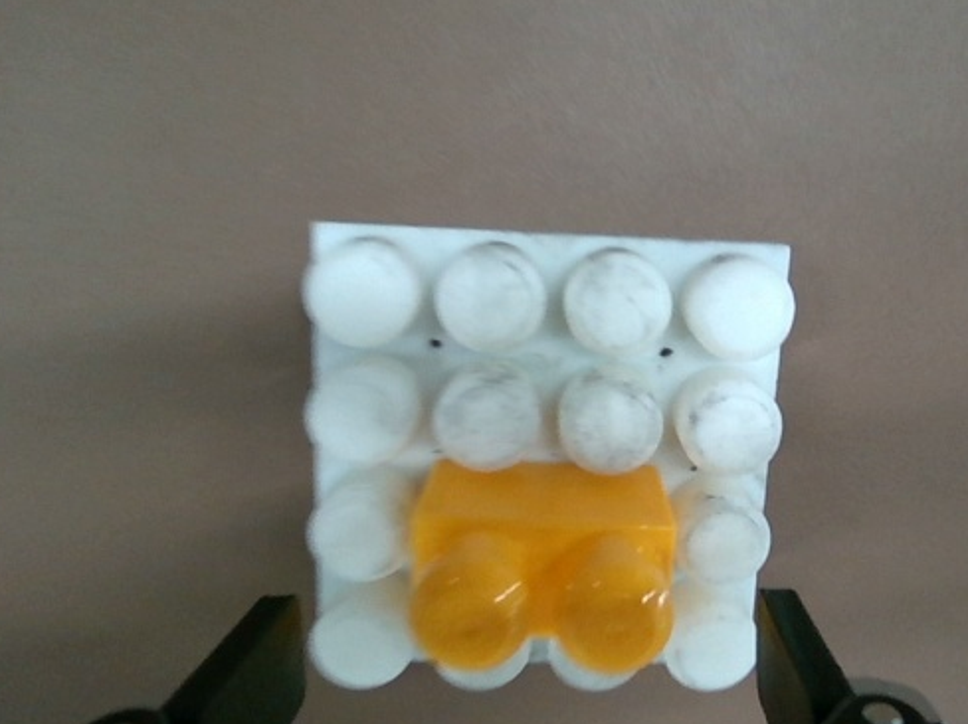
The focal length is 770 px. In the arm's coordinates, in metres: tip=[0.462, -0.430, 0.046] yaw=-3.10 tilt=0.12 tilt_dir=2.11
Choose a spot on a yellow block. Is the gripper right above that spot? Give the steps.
Yellow block: pixel (539, 564)
Going straight down, the gripper lands at: (534, 607)
Error right in the picture: about 0.002 m
Error up in the picture: about 0.013 m
Picture right, in the arm's axes = (cos(yaw), sin(yaw)) = (cos(-3.10), sin(-3.10)) = (-0.999, -0.042)
Picture up, in the arm's axes = (-sin(yaw), cos(yaw)) = (0.042, -0.999)
Move = error right * picture right + error up * picture up = 0.002 * (-0.999, -0.042) + 0.013 * (0.042, -0.999) = (-0.001, -0.013) m
Goal = tip + move = (0.462, -0.430) + (-0.001, -0.013) = (0.461, -0.443) m
Distance to move = sqrt((-0.001)^2 + (-0.013)^2) = 0.013 m
Lined up (within 0.02 m)? 0.013 < 0.02, so yes
